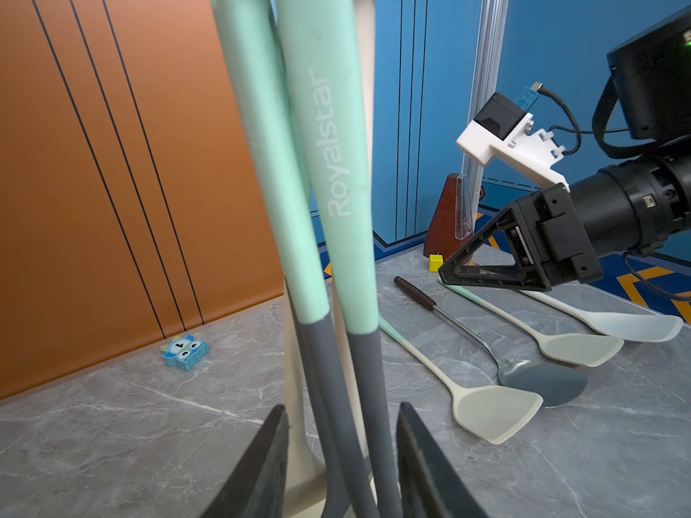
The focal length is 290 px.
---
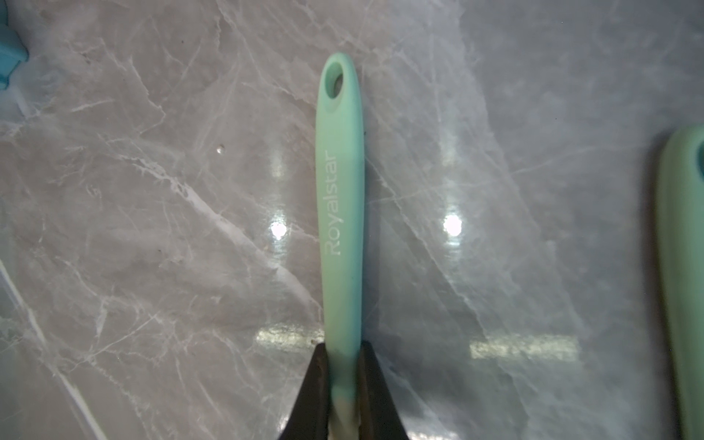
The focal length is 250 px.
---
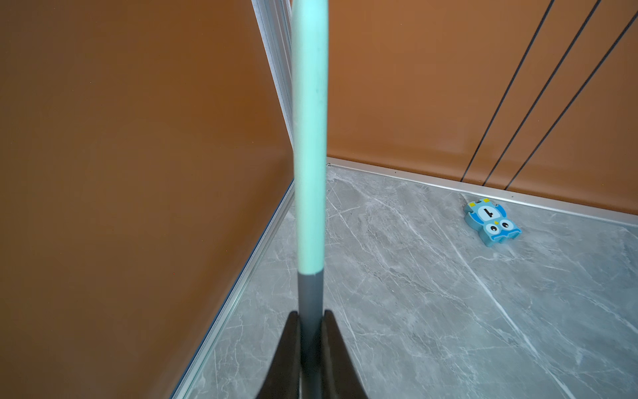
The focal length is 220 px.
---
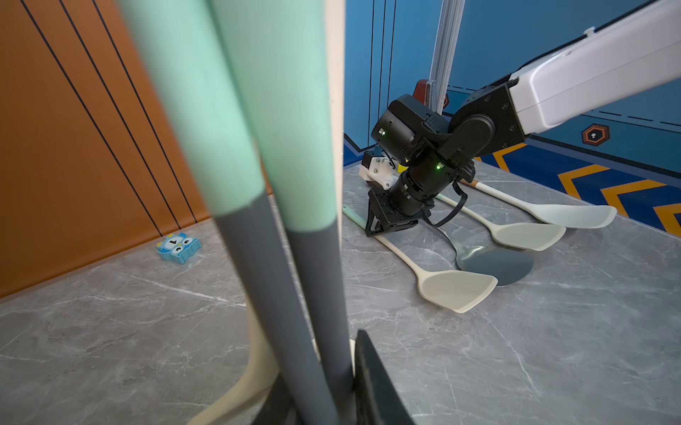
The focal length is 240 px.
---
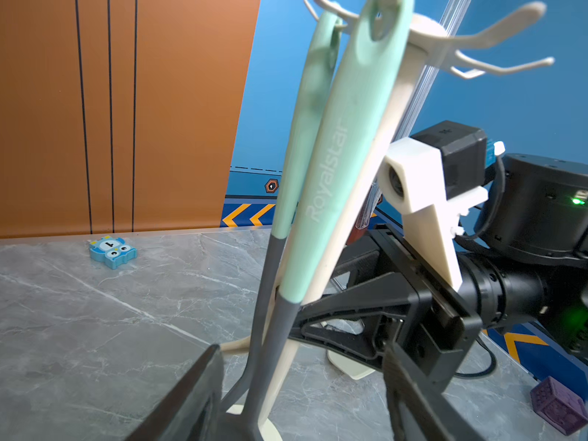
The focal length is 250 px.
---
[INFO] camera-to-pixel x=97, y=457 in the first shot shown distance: 36.8 cm
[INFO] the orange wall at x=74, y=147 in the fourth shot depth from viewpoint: 38.9 cm
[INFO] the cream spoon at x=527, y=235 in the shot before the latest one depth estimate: 42.4 cm
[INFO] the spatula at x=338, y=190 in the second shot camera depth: 8.6 cm
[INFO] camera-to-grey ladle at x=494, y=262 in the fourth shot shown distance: 38.6 cm
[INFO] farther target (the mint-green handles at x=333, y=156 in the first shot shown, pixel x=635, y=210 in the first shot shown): pixel x=635, y=210 in the first shot shown
